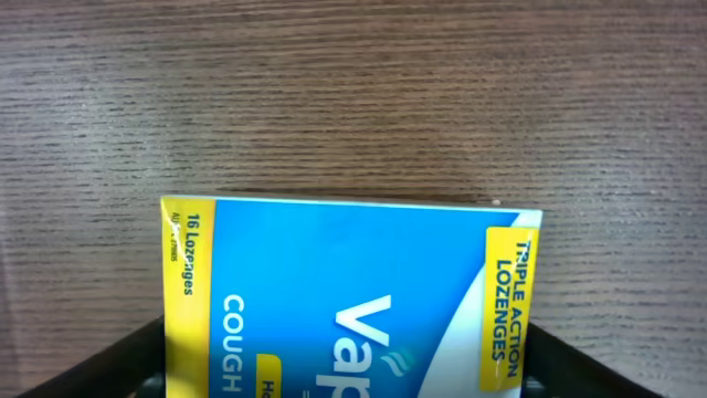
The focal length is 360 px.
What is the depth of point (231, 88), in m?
0.10
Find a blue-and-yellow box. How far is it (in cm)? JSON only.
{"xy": [354, 299], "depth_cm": 7.3}
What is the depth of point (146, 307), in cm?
10.7
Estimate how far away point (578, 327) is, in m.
0.10
